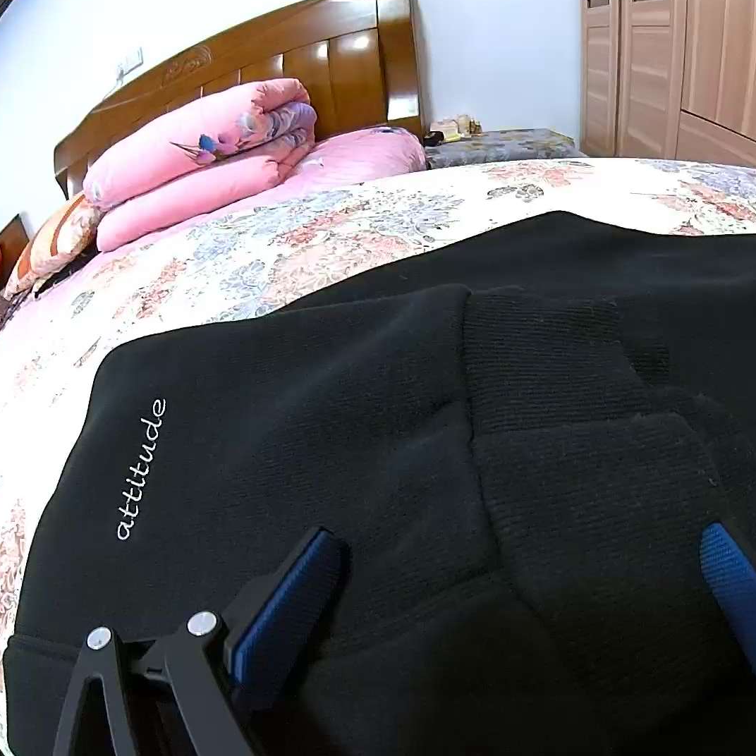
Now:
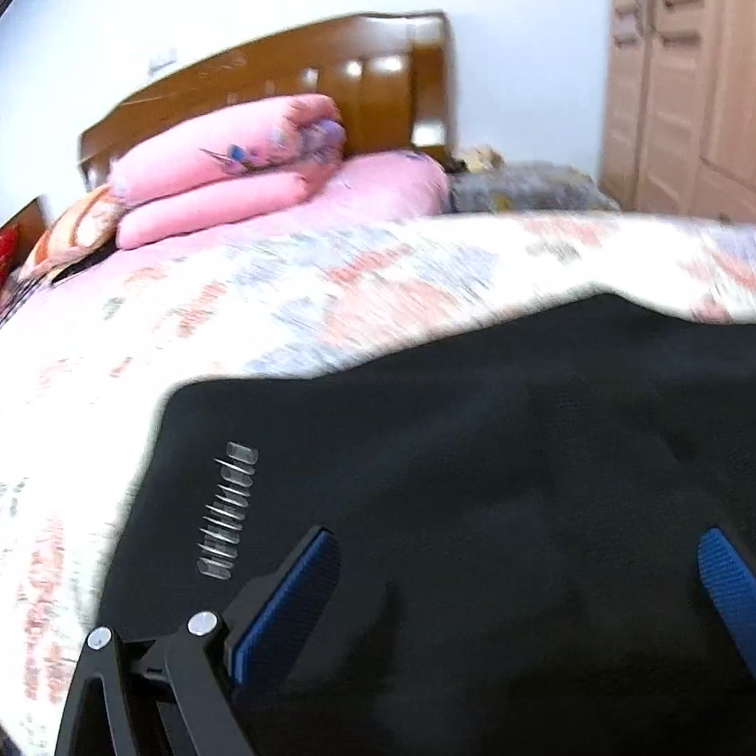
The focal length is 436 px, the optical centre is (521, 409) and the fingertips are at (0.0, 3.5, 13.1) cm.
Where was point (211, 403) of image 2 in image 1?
[141, 360]
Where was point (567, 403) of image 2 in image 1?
[504, 320]
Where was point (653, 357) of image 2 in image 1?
[617, 275]
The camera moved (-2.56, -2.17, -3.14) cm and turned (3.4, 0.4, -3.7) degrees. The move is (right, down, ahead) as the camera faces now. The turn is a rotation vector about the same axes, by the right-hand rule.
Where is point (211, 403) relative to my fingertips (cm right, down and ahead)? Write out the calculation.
Match in image 1: (141, 360)
Lens distortion: too large to triangulate
Estimated depth ≈ 17.7 cm
Right of the camera ≈ -15.4 cm
Down from the camera ≈ -0.3 cm
From the fingertips = (right, down, depth) - fingertips = (-15.4, -0.3, 17.7) - (0.0, 3.5, 13.1) = (-15.4, -3.8, 4.6) cm
Between the fingers? no
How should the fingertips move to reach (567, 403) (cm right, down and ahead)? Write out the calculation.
Match in image 1: (504, 320)
Lens distortion: small
With the camera's turn undone = (504, 320) rotated by (-3.4, -0.4, 3.7) degrees = (506, 346)
Shift in x = 506 - 567 = -61 px
Pixels from centre = 506 - 521 = -15 px
Depth = (focal length · move right - pixels from centre · move ahead) / shift = (436 · (-2.56) - (-15) · (-3.14)) / (-61) = (-1116.16 - 47.1) / (-61) = -1163.26 / (-61) = 19.1 cm
Right of the camera = (x - centre x) · depth / focal length = (567 - 521) · 19.1 / 436 = 2.0 cm
Down from the camera = (y - centre y) · depth / focal length = (403 - 409) · 19.1 / 436 = -0.3 cm
From the fingertips = (right, down, depth) - fingertips = (2.0, -0.3, 19.1) - (0.0, 3.5, 13.1) = (2.0, -3.8, 6.0) cm
Between the fingers? no
